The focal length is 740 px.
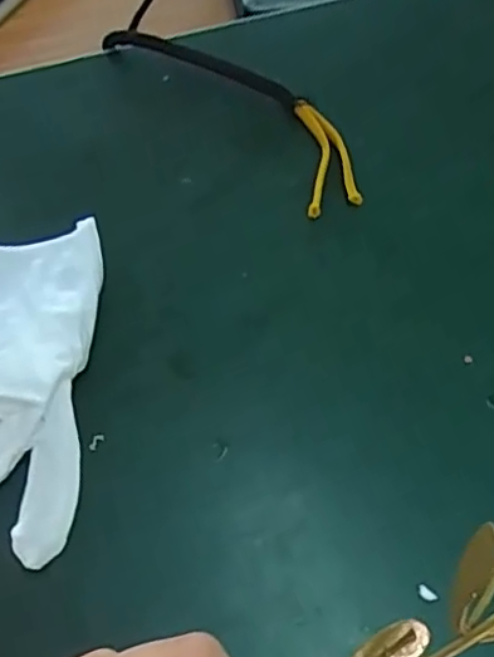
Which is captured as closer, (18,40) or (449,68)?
(449,68)

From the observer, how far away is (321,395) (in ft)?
1.114

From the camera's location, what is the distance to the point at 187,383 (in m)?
0.341

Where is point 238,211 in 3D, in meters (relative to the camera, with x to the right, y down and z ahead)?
(-0.005, -0.060, 0.387)

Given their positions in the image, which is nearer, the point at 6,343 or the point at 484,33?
the point at 6,343

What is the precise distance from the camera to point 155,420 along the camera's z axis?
330 mm

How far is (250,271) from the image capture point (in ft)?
1.204

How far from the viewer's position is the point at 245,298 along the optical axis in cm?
36.0

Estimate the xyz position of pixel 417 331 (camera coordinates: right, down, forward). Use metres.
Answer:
(0.082, 0.001, 0.355)

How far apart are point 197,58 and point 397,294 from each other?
0.186 meters

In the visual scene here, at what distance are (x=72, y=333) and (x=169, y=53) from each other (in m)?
0.198

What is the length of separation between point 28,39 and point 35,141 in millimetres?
140

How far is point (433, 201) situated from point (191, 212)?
5.07 inches

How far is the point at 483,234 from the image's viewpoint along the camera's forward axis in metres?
0.387

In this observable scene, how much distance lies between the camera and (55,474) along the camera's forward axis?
12.15 inches

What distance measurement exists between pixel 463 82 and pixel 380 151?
69mm

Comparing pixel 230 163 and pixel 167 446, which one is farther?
pixel 230 163

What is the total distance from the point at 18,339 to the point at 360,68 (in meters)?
0.271

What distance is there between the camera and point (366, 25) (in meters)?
0.475

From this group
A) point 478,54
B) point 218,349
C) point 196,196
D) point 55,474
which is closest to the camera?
point 55,474

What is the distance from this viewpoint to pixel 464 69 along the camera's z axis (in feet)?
1.466

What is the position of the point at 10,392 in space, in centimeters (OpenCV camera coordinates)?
(-9.9, 2.7, 30.7)

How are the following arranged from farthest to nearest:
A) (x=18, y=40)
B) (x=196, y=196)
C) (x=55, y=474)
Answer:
(x=18, y=40) > (x=196, y=196) > (x=55, y=474)
